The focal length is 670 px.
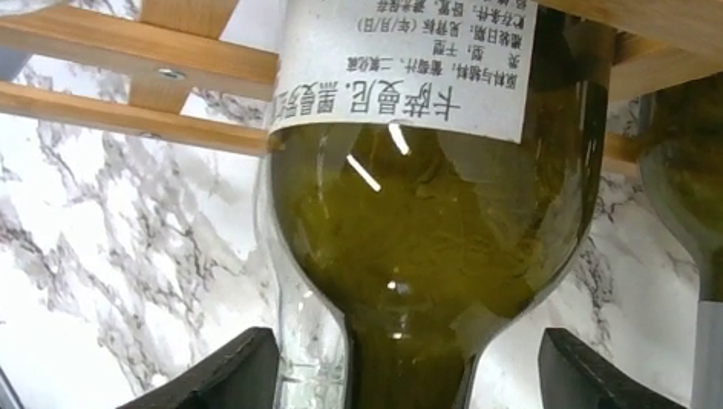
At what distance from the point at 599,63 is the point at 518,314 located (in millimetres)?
54

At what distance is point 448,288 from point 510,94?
0.038 metres

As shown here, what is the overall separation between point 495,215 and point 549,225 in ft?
0.041

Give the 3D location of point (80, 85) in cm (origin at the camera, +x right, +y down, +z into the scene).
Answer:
(-16.9, -7.2, 43.1)

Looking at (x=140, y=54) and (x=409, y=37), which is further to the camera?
(x=140, y=54)

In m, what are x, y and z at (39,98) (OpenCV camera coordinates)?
(-0.120, -0.039, 0.268)

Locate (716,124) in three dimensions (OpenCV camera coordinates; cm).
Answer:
(9.6, -2.2, 17.1)

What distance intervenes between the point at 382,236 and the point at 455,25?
0.040m

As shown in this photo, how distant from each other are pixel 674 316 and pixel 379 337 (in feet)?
0.580

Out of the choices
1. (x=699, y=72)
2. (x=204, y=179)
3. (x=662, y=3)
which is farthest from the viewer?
(x=204, y=179)

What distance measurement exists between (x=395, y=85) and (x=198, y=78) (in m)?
0.083

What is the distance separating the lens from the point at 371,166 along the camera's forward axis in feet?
0.401

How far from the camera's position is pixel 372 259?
126mm

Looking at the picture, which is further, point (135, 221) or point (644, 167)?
point (135, 221)

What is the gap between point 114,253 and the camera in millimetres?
400

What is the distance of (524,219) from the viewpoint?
0.403 feet

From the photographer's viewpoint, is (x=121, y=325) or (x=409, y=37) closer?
(x=409, y=37)

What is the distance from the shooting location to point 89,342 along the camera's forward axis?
0.399 m

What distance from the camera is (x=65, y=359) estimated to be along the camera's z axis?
40.6cm

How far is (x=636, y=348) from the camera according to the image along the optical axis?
26.2 cm

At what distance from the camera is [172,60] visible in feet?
0.569

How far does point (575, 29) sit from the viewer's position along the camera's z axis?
4.90 inches

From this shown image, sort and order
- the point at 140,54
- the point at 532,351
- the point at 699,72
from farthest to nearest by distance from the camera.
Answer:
1. the point at 532,351
2. the point at 140,54
3. the point at 699,72
